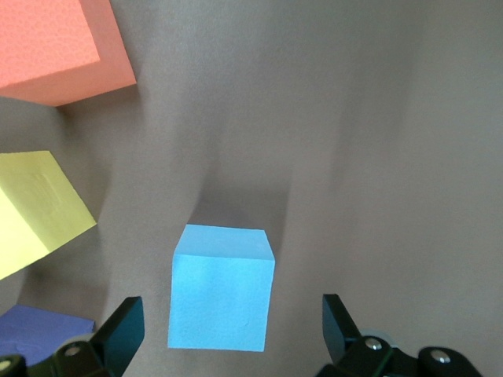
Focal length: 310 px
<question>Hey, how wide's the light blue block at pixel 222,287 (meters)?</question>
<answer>0.054 m</answer>
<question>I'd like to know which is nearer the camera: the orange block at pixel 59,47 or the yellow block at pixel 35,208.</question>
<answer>the orange block</answer>
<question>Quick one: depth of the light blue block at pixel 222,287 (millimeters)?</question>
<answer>166 mm</answer>
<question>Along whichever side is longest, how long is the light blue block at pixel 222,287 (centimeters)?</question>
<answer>8.1 cm</answer>
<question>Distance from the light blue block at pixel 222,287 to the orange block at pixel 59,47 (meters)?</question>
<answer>0.146 m</answer>
